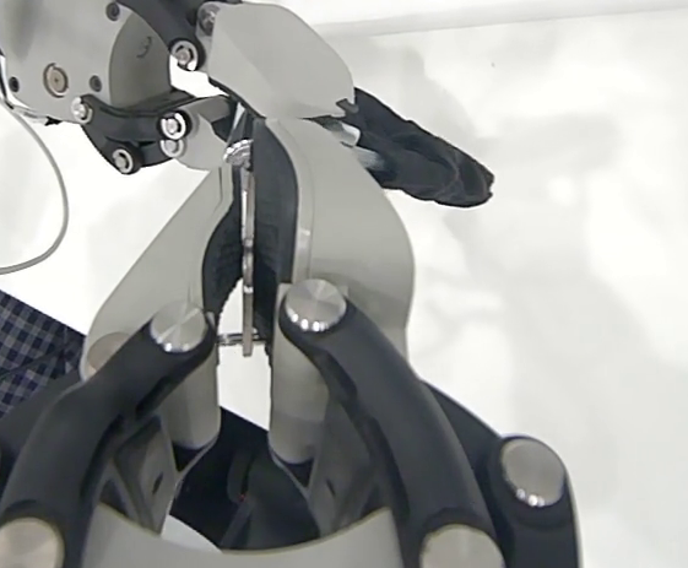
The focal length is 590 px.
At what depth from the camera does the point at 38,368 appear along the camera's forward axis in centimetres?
69.7

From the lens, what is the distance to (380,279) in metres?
0.099

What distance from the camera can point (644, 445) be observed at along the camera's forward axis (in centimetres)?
44.7

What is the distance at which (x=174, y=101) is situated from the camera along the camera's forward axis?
0.652 feet

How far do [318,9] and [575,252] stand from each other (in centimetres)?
25.9

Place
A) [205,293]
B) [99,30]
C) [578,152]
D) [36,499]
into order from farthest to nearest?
[578,152], [99,30], [205,293], [36,499]

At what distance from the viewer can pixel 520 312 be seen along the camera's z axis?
0.457 m

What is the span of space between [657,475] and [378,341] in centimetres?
43.5

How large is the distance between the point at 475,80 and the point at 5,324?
586 millimetres

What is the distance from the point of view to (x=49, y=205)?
565 mm

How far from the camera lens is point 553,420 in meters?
0.464

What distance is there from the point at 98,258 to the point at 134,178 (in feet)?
0.298

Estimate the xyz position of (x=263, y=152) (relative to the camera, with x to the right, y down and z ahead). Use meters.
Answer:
(-0.016, -0.025, 0.111)

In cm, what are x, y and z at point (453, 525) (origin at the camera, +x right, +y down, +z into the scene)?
(1.1, 2.4, 6.7)

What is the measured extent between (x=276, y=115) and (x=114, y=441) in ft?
0.367

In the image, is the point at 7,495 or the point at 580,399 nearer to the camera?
the point at 7,495

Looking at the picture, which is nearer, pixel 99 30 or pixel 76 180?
pixel 99 30

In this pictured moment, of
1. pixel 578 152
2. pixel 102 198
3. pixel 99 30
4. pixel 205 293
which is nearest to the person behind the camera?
pixel 205 293

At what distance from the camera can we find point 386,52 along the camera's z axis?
0.450m

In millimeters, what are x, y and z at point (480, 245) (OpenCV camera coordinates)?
(99, -29, 457)

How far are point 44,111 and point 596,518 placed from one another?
452 millimetres

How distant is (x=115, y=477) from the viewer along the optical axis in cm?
7.5
